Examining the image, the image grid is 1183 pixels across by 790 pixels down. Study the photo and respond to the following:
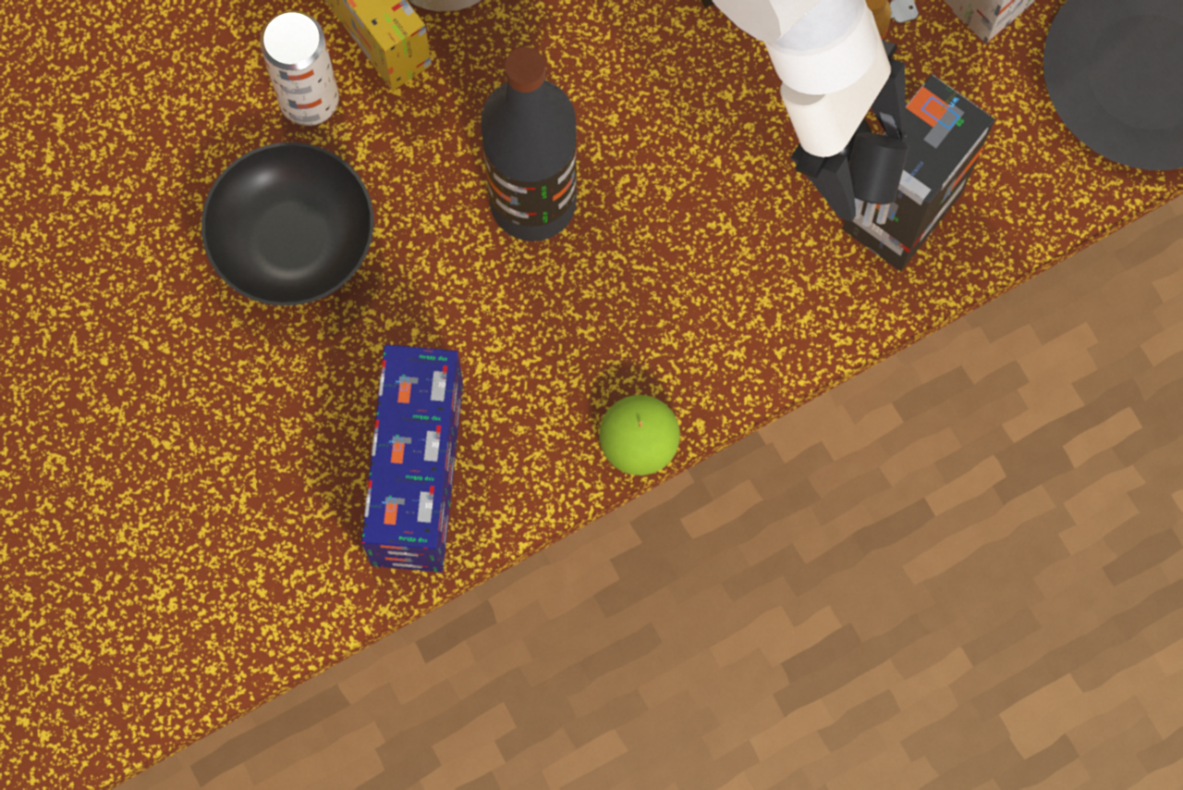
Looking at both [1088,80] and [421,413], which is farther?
[1088,80]

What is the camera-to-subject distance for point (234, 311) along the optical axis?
208.8 cm

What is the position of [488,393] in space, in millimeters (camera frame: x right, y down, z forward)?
(-88, -1, 2070)

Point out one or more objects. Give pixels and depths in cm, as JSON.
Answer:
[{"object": "can", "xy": [299, 67], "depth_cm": 200.6}, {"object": "box", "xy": [928, 171], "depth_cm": 193.5}]

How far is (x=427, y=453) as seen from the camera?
195.4 cm

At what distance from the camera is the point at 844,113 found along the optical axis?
64.19 inches

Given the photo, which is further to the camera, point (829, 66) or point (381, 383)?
point (381, 383)

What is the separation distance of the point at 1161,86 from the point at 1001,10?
0.555ft

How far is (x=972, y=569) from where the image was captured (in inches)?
108.26

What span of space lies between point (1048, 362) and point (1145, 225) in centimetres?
20.7

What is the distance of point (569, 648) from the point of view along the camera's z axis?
2.73 meters

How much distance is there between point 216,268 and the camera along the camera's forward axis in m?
2.06

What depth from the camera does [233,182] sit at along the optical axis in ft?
6.87

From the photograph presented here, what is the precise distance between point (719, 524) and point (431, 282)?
765mm

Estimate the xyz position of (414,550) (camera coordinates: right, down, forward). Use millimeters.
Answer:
(-142, 125, 1948)

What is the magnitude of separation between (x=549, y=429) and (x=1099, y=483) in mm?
946

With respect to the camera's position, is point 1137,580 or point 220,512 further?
point 1137,580

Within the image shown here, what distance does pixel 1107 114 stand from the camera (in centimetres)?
213.2
